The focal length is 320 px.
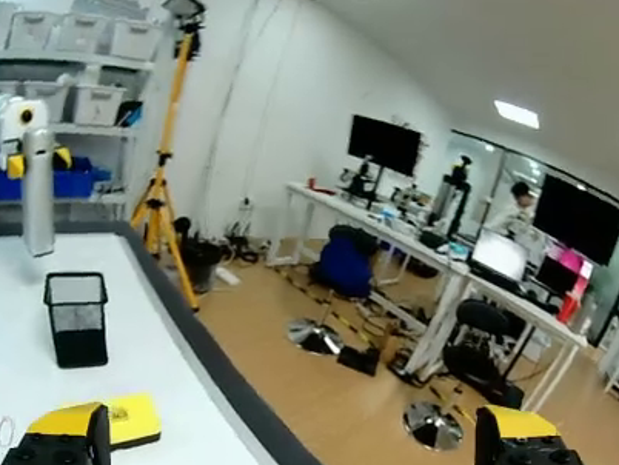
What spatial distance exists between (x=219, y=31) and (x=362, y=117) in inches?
55.31

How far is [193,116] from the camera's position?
2.436 m

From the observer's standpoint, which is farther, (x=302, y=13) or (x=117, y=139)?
(x=302, y=13)

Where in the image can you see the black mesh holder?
(77, 317)

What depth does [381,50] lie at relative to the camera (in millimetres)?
3604

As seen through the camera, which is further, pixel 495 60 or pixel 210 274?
pixel 495 60

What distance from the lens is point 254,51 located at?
2.570 m

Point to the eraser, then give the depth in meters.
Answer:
(119,419), 0.237 meters

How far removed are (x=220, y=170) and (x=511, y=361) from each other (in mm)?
2812

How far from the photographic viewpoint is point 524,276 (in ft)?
5.697

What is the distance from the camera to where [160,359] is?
0.375 m

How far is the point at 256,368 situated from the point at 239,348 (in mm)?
174

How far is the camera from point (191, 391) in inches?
13.38

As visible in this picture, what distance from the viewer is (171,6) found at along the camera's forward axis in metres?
1.351

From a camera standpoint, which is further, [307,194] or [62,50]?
[307,194]

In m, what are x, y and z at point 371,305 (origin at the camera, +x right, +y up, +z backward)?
(0.533, -0.611, -2.673)

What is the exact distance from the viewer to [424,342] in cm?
174.5

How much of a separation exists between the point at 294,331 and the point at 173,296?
4.924 ft

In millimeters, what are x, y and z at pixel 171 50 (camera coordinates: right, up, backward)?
(-1027, 1449, -2070)
